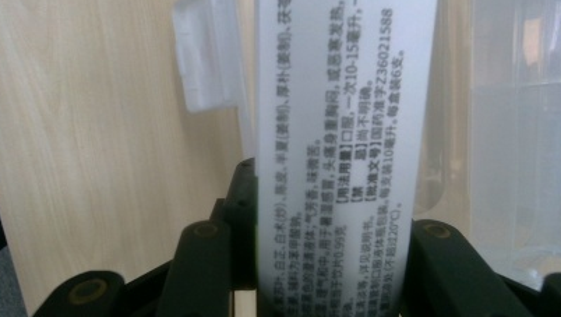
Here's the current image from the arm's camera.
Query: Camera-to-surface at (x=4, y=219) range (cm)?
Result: approximately 25.2cm
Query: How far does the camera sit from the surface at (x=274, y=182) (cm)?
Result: approximately 6.1cm
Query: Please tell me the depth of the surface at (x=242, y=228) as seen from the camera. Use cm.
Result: approximately 8.0cm
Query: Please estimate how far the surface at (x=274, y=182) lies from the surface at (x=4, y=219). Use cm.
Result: approximately 30.5cm
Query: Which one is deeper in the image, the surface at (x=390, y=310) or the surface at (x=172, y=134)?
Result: the surface at (x=172, y=134)
